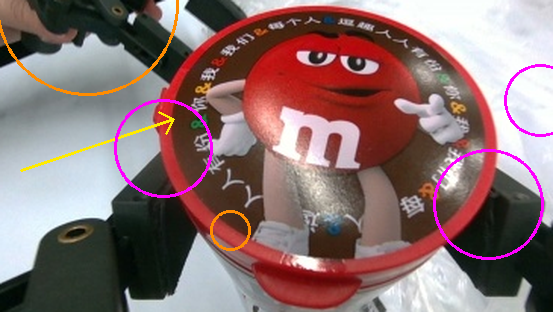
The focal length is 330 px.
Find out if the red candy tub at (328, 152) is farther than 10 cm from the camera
no
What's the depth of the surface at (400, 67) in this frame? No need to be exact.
about 8 cm
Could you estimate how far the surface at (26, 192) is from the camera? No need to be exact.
about 26 cm
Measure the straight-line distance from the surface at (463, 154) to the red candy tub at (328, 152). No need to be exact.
about 3 cm
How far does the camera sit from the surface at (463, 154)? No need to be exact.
about 7 cm
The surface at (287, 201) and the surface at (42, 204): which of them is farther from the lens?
the surface at (42, 204)
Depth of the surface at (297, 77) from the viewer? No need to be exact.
about 8 cm
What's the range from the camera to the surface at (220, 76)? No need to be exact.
about 8 cm
